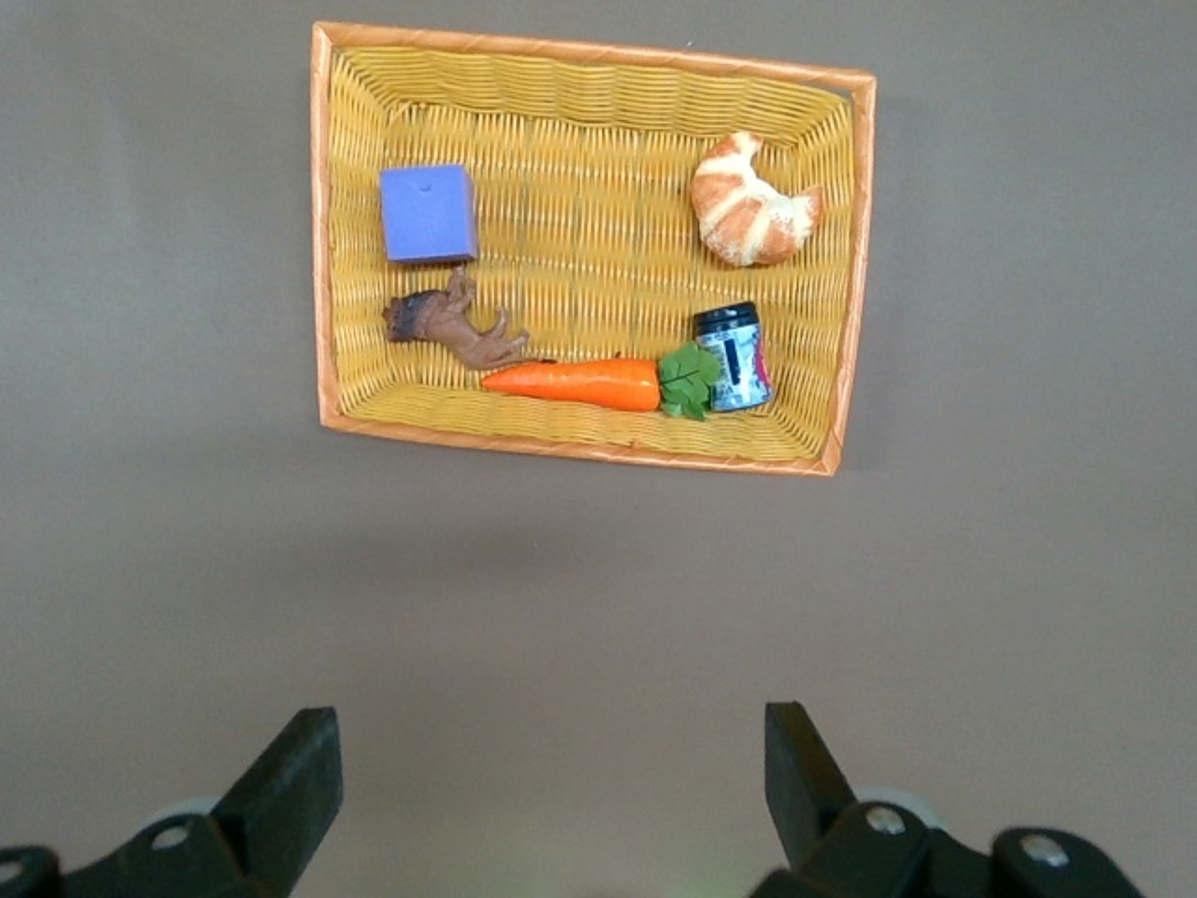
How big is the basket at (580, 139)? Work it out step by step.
Real size ≈ 39.3 cm
Opposite edges: (314, 229), (864, 274)
Apparent size = √((864 - 314)² + (274 - 229)²) = 552 px
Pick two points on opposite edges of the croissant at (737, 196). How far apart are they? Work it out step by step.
Real size ≈ 9.6 cm
Opposite edges: (700, 165), (801, 248)
Apparent size = √((801 - 700)² + (248 - 165)²) = 131 px
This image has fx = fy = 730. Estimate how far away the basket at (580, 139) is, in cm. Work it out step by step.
Distance = focal length × real size / apparent size = 730 × 39.3 / 552 = 52.0 cm
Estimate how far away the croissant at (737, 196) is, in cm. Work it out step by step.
Distance = focal length × real size / apparent size = 730 × 9.6 / 131 = 53.5 cm
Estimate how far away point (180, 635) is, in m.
0.63
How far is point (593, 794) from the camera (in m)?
0.65
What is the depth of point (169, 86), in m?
0.56
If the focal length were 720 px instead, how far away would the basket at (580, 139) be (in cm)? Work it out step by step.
Distance = focal length × real size / apparent size = 720 × 39.3 / 552 = 51.3 cm
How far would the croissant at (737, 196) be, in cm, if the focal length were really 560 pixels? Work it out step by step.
Distance = focal length × real size / apparent size = 560 × 9.6 / 131 = 41.0 cm
